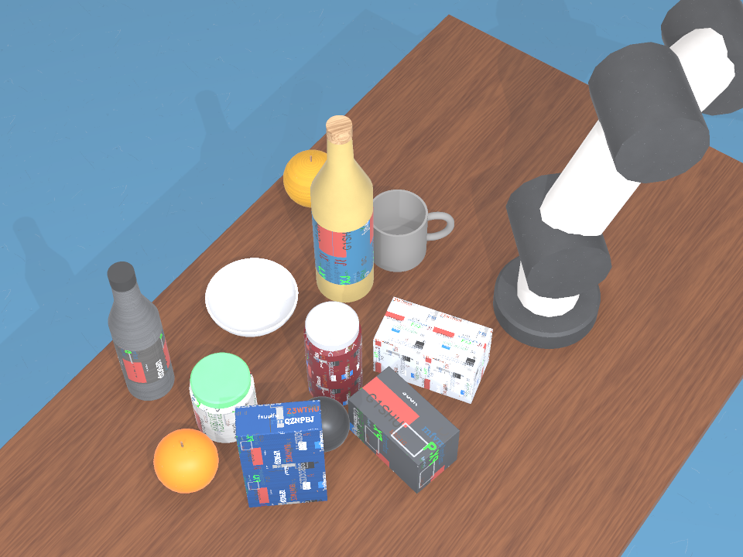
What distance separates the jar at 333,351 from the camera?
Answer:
150 cm
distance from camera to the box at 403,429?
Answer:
150 cm
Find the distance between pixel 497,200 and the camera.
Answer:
180 cm
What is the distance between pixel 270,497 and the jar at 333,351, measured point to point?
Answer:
19 cm
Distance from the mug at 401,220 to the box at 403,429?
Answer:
36 cm
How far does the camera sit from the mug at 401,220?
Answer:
176 cm
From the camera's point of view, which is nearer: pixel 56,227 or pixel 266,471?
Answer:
pixel 266,471
